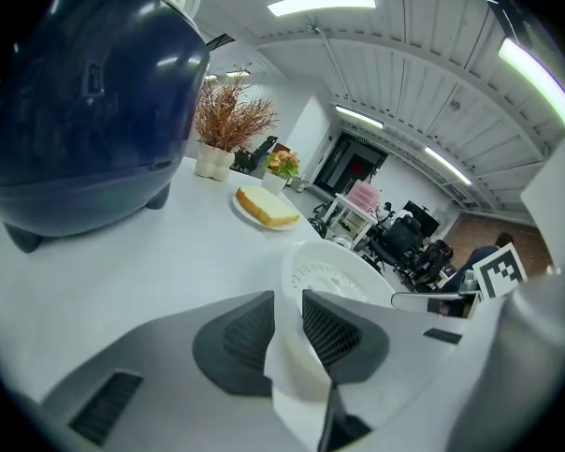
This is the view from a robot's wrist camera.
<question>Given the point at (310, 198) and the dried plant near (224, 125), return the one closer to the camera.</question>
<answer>the dried plant near (224, 125)</answer>
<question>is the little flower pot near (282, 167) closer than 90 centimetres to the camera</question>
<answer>yep</answer>
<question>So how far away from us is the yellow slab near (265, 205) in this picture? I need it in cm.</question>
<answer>27 centimetres</answer>
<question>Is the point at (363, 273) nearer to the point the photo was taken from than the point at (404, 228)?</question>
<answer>yep</answer>
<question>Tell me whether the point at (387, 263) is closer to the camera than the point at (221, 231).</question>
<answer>nope</answer>
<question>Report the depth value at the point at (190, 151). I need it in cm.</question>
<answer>241 centimetres</answer>
